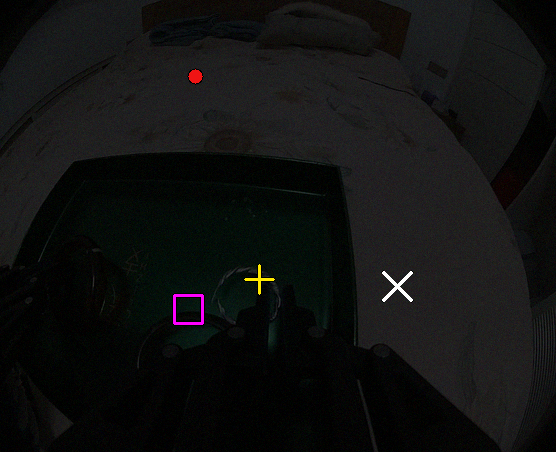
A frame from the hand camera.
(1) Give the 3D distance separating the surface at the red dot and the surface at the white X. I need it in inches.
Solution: 22.8
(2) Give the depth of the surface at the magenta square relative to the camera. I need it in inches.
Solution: 4.7
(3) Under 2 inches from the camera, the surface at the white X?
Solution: no
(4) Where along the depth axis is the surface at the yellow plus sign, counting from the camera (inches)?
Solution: 5.3
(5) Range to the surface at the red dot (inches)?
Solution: 15.6
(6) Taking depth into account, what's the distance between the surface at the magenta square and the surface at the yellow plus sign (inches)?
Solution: 2.0
